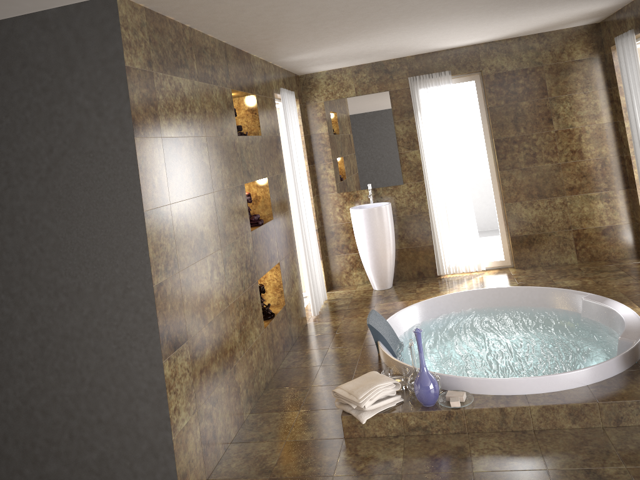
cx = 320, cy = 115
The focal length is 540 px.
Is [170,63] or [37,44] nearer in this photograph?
[37,44]

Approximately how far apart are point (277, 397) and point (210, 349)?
86 centimetres

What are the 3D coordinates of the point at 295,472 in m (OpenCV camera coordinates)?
(-0.13, 1.81, 2.74)

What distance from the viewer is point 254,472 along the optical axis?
279 cm

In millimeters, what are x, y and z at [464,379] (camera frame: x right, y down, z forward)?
(812, 1487, 3044)

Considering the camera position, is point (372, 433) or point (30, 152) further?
point (372, 433)

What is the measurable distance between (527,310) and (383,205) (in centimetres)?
185

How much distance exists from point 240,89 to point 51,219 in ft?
6.10

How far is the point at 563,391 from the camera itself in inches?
114

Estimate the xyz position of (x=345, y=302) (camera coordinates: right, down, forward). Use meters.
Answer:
(0.27, 1.92, 5.55)

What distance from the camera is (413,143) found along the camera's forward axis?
6.12 metres

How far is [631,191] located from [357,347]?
341 centimetres

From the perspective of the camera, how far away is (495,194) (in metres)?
6.02

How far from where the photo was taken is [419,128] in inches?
239

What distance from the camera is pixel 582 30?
5.80 m

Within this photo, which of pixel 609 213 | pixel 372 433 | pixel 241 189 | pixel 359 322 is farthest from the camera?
pixel 609 213

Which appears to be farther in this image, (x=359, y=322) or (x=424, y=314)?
(x=359, y=322)

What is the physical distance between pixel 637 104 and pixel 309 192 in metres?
3.40

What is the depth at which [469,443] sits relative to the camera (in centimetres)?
276

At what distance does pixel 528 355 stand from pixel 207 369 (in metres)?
2.04

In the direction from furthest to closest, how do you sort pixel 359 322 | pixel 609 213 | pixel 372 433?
pixel 609 213, pixel 359 322, pixel 372 433

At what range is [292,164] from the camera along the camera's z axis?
209 inches

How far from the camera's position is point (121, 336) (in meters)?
2.60
